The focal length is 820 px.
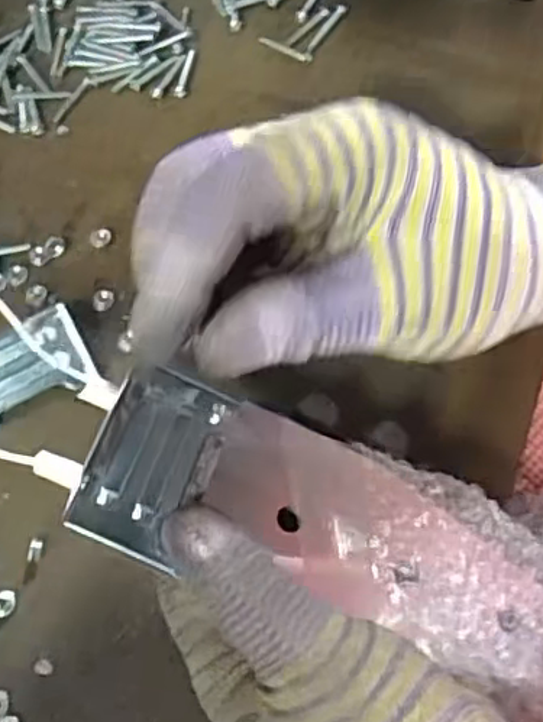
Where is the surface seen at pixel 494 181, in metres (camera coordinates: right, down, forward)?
(0.064, -0.052, 0.243)

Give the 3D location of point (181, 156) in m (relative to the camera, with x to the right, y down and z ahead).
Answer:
(-0.026, -0.060, 0.237)

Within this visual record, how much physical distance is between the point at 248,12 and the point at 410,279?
0.23 m

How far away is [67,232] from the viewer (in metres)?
0.36

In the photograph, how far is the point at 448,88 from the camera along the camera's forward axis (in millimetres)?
382

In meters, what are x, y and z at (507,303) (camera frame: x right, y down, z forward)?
(0.069, -0.018, 0.250)

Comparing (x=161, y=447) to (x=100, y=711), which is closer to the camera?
(x=161, y=447)

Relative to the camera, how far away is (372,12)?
0.39 metres

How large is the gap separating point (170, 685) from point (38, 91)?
0.875ft

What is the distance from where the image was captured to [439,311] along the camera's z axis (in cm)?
23.8

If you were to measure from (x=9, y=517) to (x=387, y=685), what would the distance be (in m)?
0.16

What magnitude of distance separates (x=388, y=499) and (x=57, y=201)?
20.3 cm

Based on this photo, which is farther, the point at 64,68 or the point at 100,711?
the point at 64,68

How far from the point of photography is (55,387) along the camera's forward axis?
1.075 ft

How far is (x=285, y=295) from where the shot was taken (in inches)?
9.12

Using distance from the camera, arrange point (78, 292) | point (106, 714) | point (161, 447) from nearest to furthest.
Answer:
point (161, 447) < point (106, 714) < point (78, 292)

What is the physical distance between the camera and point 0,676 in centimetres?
29.2

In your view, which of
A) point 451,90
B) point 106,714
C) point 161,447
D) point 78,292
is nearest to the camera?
point 161,447

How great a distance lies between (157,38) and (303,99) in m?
0.08

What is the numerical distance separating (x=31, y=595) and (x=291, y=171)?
0.610ft

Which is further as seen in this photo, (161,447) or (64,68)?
(64,68)

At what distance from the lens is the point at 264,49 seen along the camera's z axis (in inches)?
15.40

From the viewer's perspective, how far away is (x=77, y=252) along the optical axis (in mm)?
352
